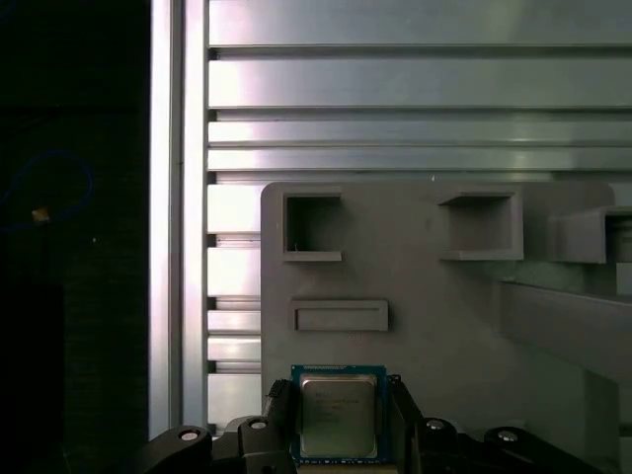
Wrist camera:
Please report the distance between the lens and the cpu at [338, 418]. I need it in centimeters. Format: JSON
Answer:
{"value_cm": 14.7}
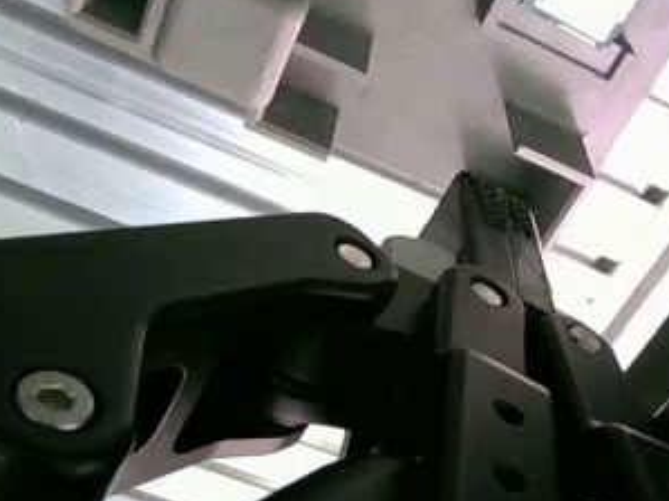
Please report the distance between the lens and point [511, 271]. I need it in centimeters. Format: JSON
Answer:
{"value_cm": 14.1}
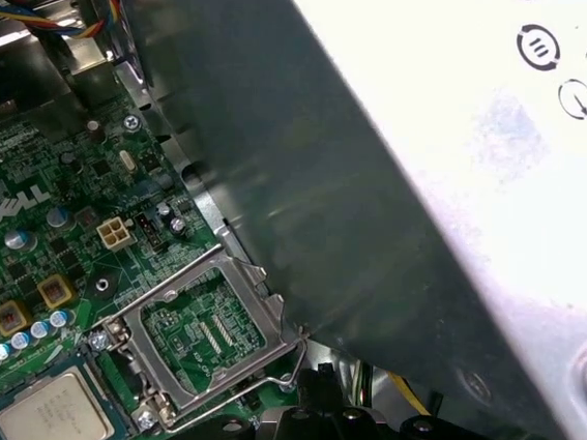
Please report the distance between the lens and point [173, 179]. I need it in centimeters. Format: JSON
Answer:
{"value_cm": 18.0}
